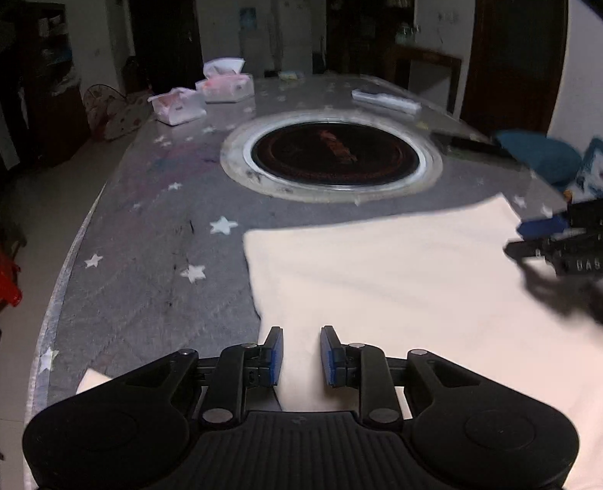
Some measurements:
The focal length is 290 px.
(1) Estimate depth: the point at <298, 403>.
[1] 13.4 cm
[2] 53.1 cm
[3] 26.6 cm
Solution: 1
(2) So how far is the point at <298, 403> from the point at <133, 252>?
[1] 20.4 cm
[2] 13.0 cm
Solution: 1
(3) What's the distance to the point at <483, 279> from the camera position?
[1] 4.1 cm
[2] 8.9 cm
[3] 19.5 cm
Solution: 3
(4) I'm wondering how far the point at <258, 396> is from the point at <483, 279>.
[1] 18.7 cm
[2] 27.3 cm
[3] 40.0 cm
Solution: 1
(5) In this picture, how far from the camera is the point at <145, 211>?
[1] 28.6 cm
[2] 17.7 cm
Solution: 1
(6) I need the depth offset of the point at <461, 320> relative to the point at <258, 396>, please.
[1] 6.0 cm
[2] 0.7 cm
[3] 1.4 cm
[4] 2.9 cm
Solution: 4
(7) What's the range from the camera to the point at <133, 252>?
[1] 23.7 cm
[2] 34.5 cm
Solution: 1
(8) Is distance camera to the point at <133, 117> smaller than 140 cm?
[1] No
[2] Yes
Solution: 1
